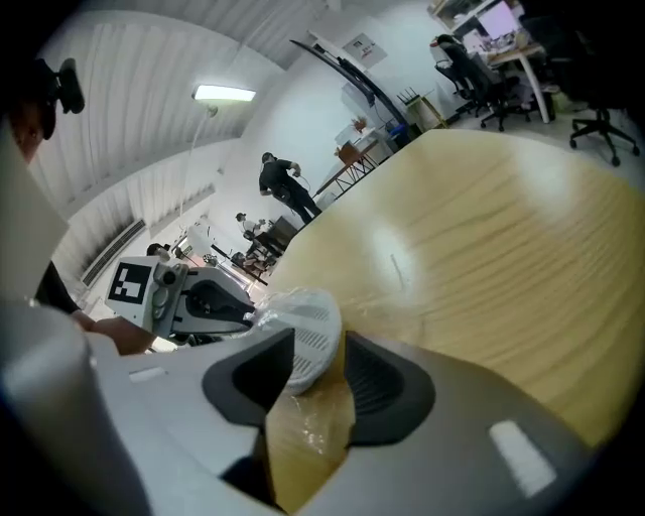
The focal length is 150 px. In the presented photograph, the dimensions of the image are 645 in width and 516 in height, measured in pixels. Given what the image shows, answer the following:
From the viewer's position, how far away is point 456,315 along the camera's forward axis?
0.245 feet

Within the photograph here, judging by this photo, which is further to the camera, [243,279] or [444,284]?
[243,279]

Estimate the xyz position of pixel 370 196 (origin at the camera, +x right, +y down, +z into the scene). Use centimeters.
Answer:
(10.4, -13.0, 30.4)

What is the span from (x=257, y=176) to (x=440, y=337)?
164.55 inches

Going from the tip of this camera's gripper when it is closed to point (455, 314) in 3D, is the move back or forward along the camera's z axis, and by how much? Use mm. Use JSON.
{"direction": "back", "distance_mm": 31}

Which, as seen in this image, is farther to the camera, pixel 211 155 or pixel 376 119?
pixel 211 155

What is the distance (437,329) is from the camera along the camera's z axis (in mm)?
80

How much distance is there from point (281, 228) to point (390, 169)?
153.13 inches

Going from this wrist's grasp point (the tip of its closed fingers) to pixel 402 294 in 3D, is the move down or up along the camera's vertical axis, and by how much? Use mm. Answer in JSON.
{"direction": "up", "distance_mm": 21}

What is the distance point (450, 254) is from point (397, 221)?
0.093 meters

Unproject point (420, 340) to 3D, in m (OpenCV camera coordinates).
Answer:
(0.066, 0.056, 0.084)

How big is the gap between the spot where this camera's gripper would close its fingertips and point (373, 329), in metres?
0.052

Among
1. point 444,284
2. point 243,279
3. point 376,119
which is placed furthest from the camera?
point 243,279

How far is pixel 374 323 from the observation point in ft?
0.396

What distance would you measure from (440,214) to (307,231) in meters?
0.403

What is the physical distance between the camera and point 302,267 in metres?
0.330

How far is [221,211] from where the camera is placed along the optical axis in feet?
14.058

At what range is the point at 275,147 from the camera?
2.806 m

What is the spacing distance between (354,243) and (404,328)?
0.154m

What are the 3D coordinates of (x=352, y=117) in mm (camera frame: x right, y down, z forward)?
(554, -2506, 2144)

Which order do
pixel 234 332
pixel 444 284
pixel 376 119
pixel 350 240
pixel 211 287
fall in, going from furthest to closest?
pixel 376 119, pixel 350 240, pixel 211 287, pixel 234 332, pixel 444 284

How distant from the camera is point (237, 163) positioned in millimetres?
3199

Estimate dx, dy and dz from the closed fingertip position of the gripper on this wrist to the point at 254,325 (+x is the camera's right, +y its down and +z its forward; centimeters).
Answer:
(-7.6, 3.1, 6.4)

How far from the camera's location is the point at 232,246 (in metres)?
5.251

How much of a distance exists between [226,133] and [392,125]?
3.254 meters

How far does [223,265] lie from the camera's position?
4.729 meters

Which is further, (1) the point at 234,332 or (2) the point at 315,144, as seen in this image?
(2) the point at 315,144
